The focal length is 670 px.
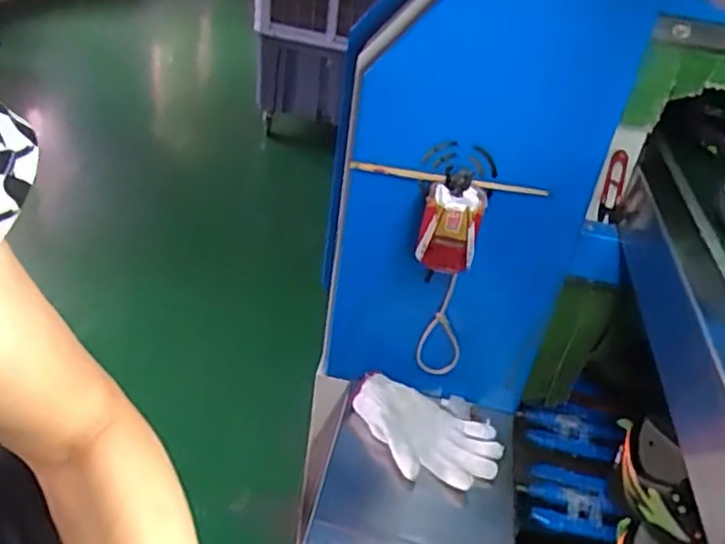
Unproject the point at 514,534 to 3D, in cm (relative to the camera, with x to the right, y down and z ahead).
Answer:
(19.4, 33.5, 85.7)

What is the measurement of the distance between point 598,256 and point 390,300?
10.54 inches

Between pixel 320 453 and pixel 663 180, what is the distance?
617 millimetres

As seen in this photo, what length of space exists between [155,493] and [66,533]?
0.194 feet

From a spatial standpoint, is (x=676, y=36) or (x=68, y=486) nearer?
(x=68, y=486)

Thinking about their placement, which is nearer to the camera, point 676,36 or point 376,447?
point 676,36

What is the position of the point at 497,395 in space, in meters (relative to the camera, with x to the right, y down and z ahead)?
(0.191, 0.175, 0.950)

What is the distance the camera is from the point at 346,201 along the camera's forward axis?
0.842m

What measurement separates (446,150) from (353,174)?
11.4cm

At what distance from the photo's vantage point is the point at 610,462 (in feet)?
3.033

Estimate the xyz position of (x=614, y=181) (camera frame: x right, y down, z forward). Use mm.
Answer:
(292, -105, 776)

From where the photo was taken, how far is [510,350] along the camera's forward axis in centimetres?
92.6

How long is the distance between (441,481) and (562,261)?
31.2cm

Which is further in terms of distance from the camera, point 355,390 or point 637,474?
point 355,390

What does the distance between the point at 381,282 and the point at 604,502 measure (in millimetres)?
408

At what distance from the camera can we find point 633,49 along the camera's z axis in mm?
651

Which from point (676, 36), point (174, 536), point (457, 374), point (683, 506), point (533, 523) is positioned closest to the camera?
point (174, 536)

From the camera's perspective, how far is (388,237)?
839 mm

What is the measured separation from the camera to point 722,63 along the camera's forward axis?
0.704 m

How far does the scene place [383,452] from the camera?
86.4 centimetres

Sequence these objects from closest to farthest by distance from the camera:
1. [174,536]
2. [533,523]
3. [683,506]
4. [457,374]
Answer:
[174,536]
[683,506]
[533,523]
[457,374]

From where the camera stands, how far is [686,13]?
25.64 inches

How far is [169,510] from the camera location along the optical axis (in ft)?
1.316
